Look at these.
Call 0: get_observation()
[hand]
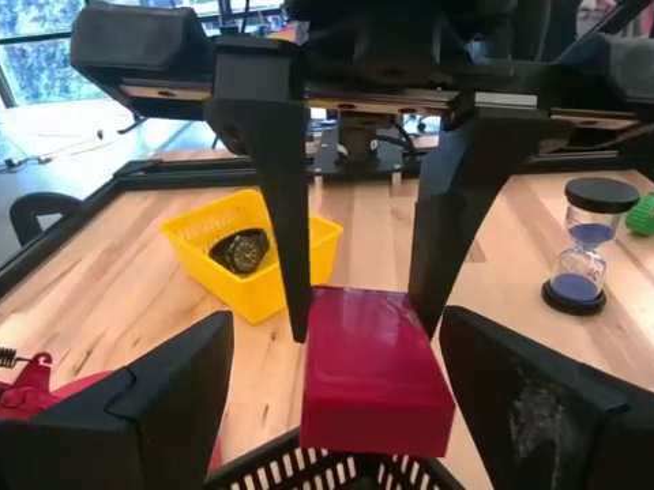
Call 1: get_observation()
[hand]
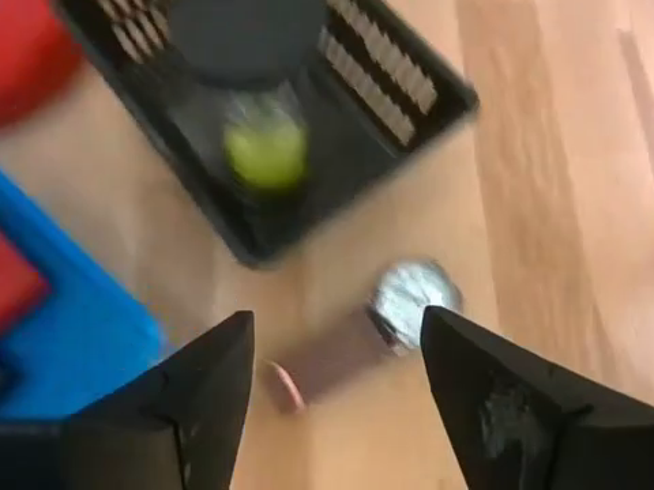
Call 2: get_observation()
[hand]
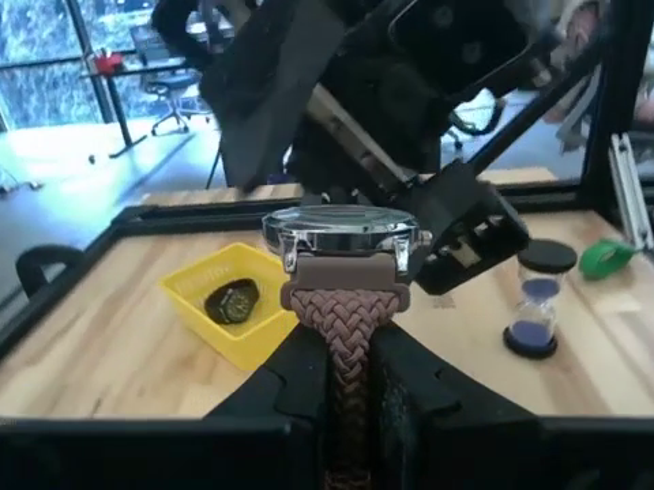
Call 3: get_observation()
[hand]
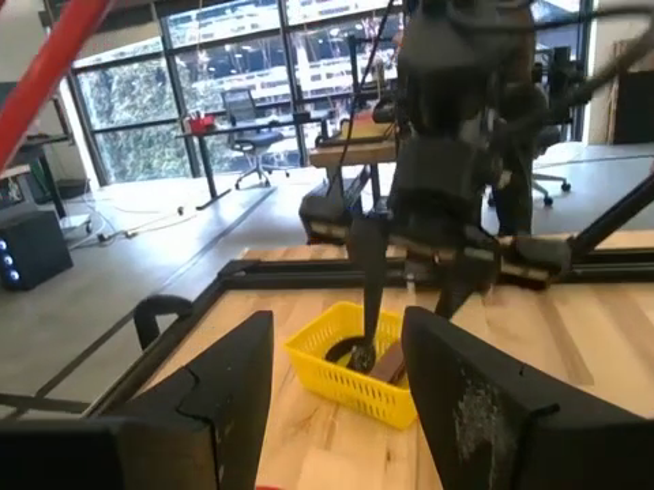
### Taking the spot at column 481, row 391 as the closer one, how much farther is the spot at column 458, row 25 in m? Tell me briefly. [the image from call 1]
0.172 metres farther.

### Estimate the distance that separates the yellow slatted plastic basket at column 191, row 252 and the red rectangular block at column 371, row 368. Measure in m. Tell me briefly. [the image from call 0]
They're about 0.317 metres apart.

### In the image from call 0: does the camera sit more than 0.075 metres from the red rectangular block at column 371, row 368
yep

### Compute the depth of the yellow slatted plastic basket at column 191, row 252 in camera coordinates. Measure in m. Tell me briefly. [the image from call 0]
0.395 metres, roughly.

